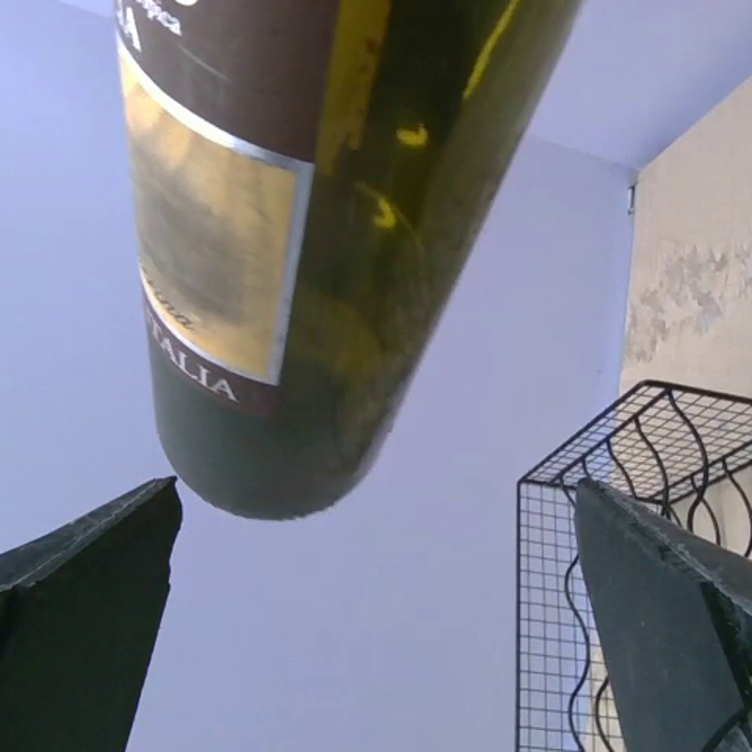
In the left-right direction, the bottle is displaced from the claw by 4 millimetres to the left.
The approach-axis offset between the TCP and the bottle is 8 millimetres.
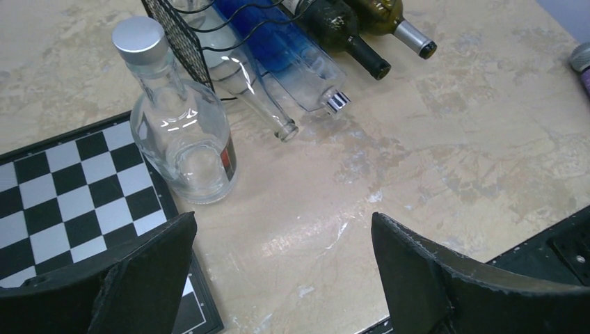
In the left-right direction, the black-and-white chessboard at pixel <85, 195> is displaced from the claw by 257 millimetres to the left.
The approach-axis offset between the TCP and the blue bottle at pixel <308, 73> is 294 millimetres.
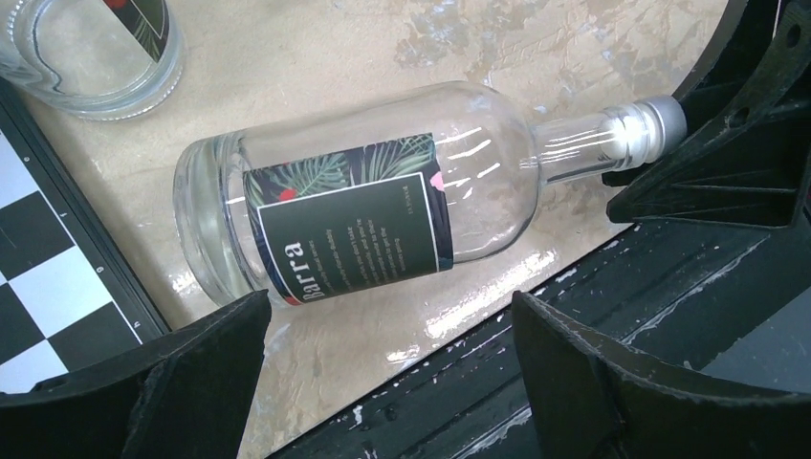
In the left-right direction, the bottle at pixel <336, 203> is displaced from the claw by 20 millimetres to the left.
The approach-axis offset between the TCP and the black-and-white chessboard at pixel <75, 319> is 29 millimetres.
